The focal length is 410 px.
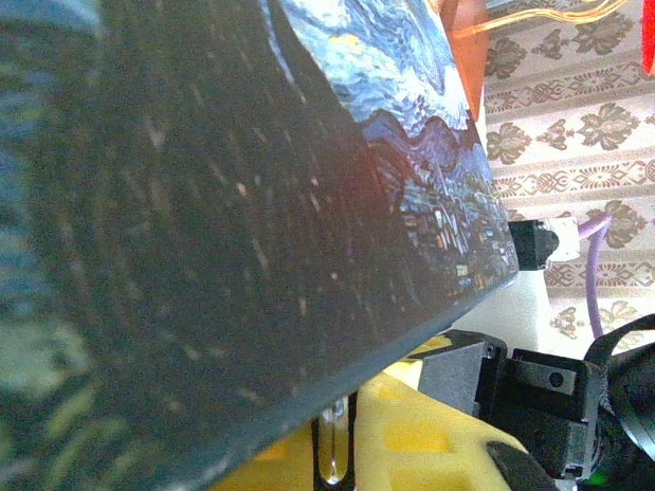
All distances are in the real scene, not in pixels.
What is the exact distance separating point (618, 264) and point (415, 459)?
637mm

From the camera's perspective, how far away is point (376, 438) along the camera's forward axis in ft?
0.22

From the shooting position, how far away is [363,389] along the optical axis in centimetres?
8.1

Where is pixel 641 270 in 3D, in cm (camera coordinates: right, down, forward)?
(42.3, 3.3, 55.0)

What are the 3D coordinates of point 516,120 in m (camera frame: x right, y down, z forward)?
(0.301, -0.199, 0.652)

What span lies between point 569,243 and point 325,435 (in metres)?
0.17

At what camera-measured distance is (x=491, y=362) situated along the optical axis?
0.564 feet

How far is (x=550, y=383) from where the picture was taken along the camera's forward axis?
0.16 m

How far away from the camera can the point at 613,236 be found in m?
0.57

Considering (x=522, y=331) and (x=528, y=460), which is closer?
(x=528, y=460)

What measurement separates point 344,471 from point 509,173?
0.66 m

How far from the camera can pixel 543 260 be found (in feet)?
0.59

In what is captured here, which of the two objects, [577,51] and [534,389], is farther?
[577,51]

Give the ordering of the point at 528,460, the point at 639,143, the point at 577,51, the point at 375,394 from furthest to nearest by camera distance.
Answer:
the point at 577,51 > the point at 639,143 > the point at 375,394 > the point at 528,460

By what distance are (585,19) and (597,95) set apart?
0.18m

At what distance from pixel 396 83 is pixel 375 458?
8.0cm

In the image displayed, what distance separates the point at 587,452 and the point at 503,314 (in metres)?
0.06

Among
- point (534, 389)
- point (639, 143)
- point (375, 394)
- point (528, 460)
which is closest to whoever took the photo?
point (528, 460)

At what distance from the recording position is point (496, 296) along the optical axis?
0.20 metres

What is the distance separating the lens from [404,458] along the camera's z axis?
0.199 feet

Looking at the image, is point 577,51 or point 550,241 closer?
point 550,241

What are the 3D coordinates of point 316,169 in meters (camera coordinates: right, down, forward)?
(-0.002, -0.012, 0.065)

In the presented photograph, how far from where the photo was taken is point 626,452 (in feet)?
0.63
